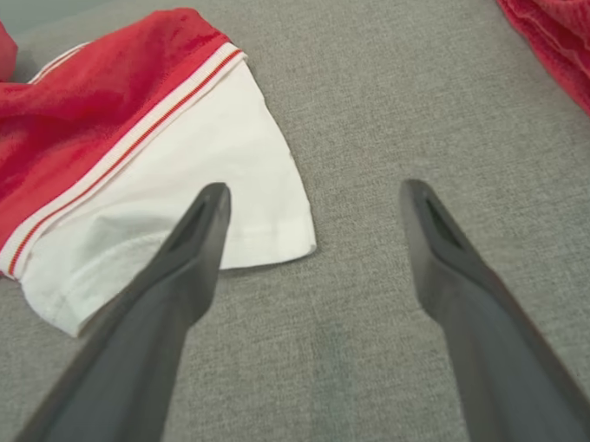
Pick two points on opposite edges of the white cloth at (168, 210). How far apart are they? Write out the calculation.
Actual span ≈ 13.0 cm
Edges: (22, 283), (289, 150)
Apparent span = √((289 − 22)² + (283 − 150)²) = 298 px
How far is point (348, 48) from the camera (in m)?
0.24
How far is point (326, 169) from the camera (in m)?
0.20
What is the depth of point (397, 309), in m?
0.15
